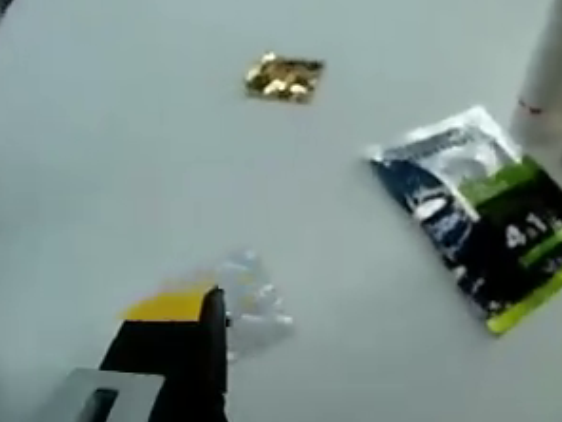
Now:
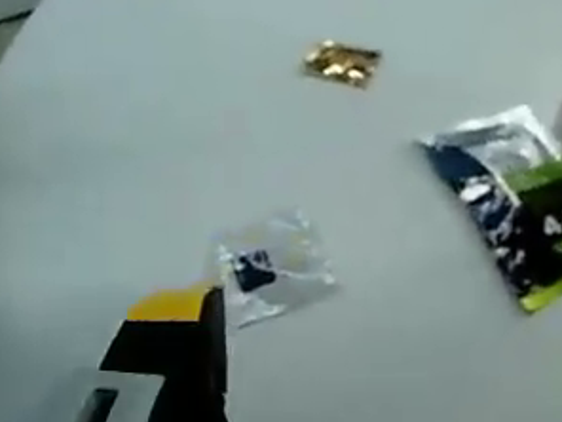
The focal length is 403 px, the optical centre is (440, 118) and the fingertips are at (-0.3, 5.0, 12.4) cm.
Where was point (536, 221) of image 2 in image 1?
[497, 234]
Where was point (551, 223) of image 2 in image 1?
[514, 234]
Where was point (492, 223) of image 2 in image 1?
[451, 240]
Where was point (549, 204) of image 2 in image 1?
[511, 213]
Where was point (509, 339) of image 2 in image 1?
[478, 365]
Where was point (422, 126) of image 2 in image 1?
[370, 139]
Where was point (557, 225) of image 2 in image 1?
[520, 236]
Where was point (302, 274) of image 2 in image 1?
[257, 316]
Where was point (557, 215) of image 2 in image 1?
[520, 225]
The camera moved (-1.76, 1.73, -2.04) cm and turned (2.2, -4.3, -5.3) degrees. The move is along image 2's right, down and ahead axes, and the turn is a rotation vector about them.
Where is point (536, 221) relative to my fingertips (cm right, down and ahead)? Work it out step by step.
Same point in image 1: (497, 234)
Lens distortion: small
With the camera's turn undone = (497, 234) rotated by (-2.2, 4.3, 5.3) degrees = (517, 259)
Disparity in y = 259 − 221 = 38 px
Pixels from centre = 259 − 118 = 141 px
Depth = (focal length × move down − pixels from centre × move ahead) / disparity = (403 × 1.73 − 141 × (-2.04)) / 38 = (697.19 − (-287.64)) / 38 = 984.83 / 38 = 25.9 cm
Right of the camera ≈ 6.4 cm
Down from the camera ≈ 6.9 cm
From the fingertips = (right, down, depth) − fingertips = (6.4, 6.9, 25.9) − (-0.3, 5.0, 12.4) = (6.7, 1.9, 13.5) cm
Would the fingertips close on that exact spot? no
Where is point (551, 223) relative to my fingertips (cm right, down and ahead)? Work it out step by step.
Same point in image 1: (514, 234)
Lens distortion: small
With the camera's turn undone = (514, 234) rotated by (-2.2, 4.3, 5.3) degrees = (535, 261)
Disparity in y = 261 − 223 = 38 px
Pixels from centre = 261 − 118 = 143 px
Depth = (focal length × move down − pixels from centre × move ahead) / disparity = (403 × 1.73 − 143 × (-2.04)) / 38 = (697.19 − (-291.72)) / 38 = 988.91 / 38 = 26.0 cm
Right of the camera ≈ 7.5 cm
Down from the camera ≈ 7.1 cm
From the fingertips = (right, down, depth) − fingertips = (7.5, 7.1, 26.0) − (-0.3, 5.0, 12.4) = (7.8, 2.1, 13.6) cm
Would the fingertips close on that exact spot? no
